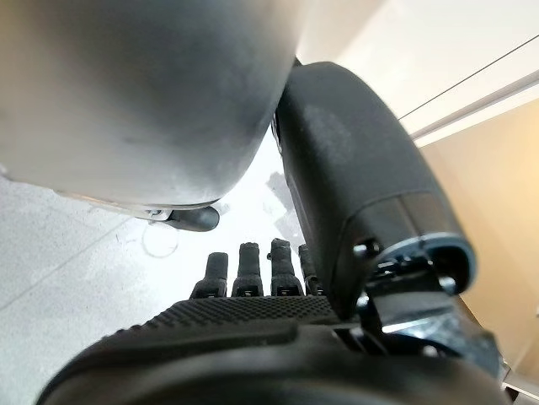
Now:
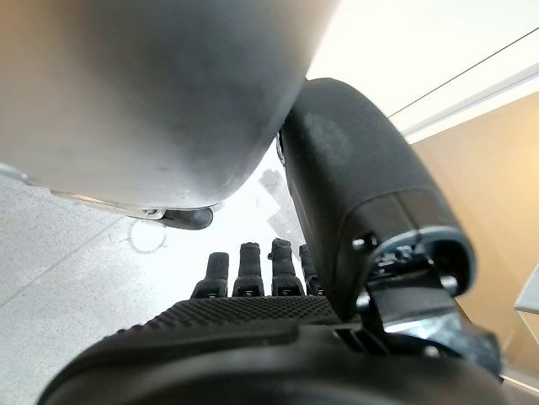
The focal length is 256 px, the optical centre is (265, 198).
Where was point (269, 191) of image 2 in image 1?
[276, 194]
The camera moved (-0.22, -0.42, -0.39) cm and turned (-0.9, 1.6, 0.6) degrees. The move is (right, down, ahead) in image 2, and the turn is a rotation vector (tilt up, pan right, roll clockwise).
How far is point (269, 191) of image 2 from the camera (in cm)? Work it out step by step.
In image 1: (276, 194)
Lens distortion: small
Without the rotation = (276, 194) rotated by (0.9, -1.6, -0.6) degrees = (269, 190)
Shift in y = 190 - 191 = -1 px, too small to triangulate
Depth by eye ≈ 75.6 cm
